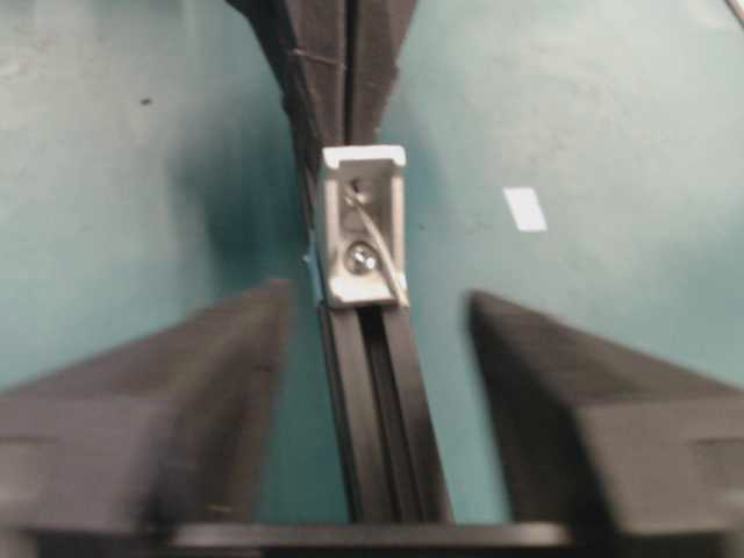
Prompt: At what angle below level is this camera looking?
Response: ~56°

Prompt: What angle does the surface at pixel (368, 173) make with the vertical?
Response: ~5°

